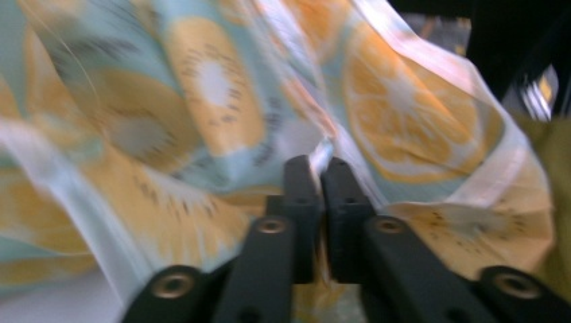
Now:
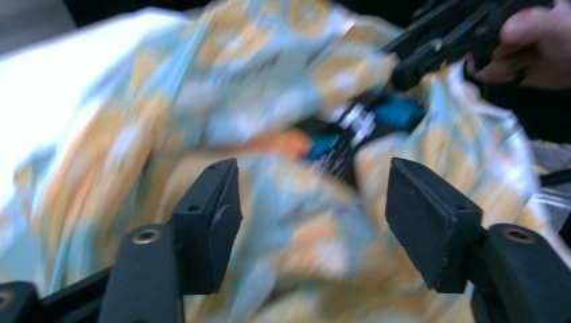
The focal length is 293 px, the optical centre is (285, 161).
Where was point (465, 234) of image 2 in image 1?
on the gripper
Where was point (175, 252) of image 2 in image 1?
on the gripper
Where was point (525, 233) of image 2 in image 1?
on the gripper
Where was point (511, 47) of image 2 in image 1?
out of view
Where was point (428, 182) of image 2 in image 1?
on the gripper
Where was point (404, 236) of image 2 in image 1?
on the gripper
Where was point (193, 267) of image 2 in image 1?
on the gripper
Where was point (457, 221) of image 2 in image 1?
on the gripper
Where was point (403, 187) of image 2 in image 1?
on the gripper
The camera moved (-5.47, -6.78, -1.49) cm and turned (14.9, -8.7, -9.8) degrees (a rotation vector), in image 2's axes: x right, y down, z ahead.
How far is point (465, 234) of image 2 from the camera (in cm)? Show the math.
In image 1: it moves with the camera, so can't triangulate
Depth ≈ 6.9 cm
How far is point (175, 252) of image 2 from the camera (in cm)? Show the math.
In image 1: it moves with the camera, so can't triangulate
Depth ≈ 6.0 cm
